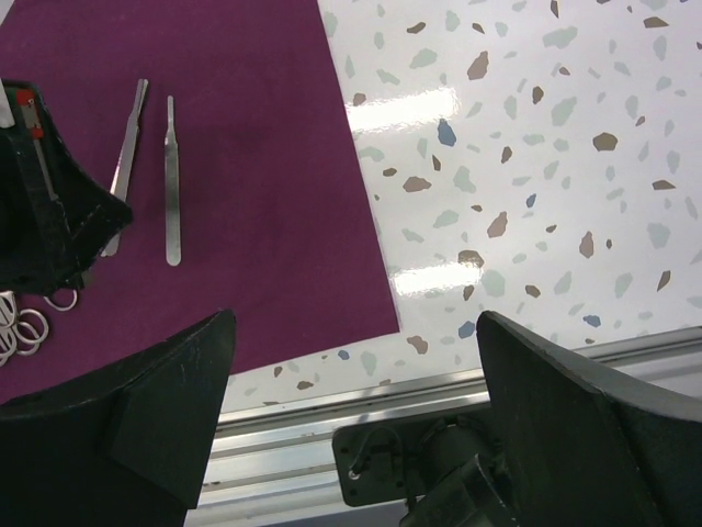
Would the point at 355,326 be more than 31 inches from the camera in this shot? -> No
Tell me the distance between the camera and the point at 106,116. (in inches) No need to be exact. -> 12 inches
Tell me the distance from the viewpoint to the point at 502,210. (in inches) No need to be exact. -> 13 inches
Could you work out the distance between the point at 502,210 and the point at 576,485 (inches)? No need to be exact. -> 11 inches
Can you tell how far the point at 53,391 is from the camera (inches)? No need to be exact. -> 3 inches
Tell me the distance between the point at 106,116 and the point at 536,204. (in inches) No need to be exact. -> 13 inches
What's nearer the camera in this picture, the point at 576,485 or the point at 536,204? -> The point at 576,485
